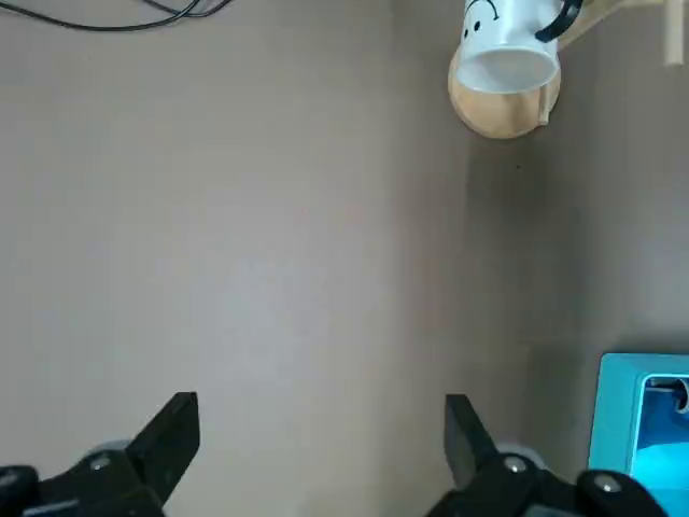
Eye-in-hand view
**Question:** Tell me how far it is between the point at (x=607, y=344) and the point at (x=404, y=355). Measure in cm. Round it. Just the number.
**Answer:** 31

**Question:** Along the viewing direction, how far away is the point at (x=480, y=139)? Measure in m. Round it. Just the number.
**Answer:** 0.58

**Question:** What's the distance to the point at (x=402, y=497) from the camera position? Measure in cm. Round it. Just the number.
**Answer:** 66

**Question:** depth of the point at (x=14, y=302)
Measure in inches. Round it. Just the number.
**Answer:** 24

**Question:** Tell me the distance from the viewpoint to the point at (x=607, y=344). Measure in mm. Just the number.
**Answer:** 621

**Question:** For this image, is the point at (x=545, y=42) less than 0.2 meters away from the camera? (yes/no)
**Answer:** no

